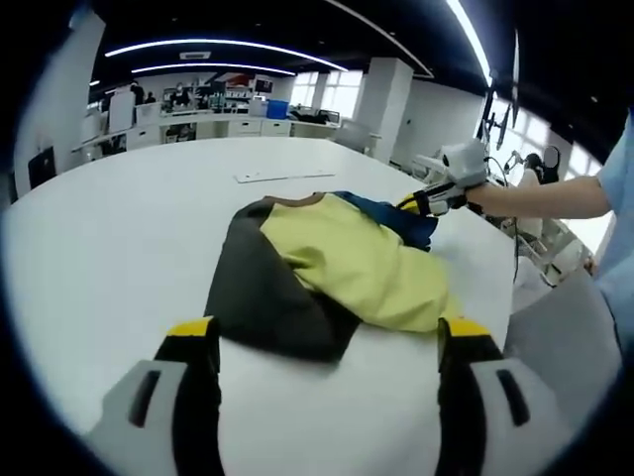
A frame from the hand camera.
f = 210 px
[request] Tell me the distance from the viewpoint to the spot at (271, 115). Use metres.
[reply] 2.23
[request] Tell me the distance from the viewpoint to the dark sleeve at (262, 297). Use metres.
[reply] 0.17
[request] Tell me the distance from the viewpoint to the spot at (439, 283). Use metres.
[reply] 0.23
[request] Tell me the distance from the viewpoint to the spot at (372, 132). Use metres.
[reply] 3.99
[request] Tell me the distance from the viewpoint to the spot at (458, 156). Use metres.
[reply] 0.27
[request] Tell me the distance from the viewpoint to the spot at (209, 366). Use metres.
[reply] 0.07
